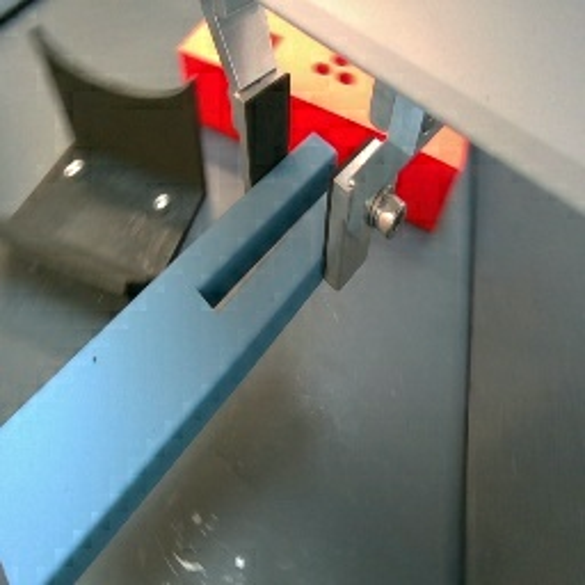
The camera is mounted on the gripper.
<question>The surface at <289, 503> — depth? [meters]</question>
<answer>Approx. 0.190 m</answer>
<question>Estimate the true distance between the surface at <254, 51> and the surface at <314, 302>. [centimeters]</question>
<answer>Approx. 13.9 cm</answer>
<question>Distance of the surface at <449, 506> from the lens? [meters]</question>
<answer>Approx. 0.194 m</answer>
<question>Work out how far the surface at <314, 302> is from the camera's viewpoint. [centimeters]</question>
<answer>Approx. 24.7 cm</answer>
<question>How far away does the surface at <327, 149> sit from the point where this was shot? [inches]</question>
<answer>Approx. 6.4 in</answer>
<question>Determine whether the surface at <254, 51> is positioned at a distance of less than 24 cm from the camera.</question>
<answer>Yes</answer>
